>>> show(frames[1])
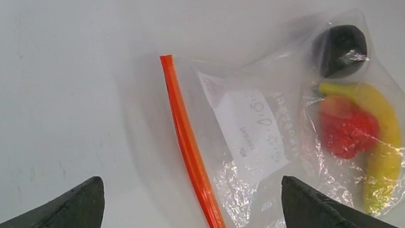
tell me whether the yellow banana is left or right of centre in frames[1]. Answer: right
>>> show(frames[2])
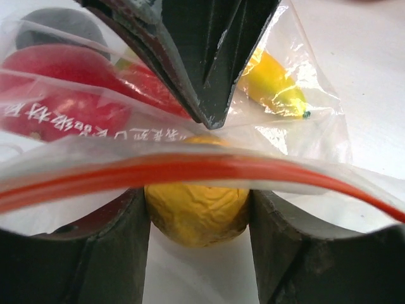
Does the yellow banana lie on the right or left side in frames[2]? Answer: right
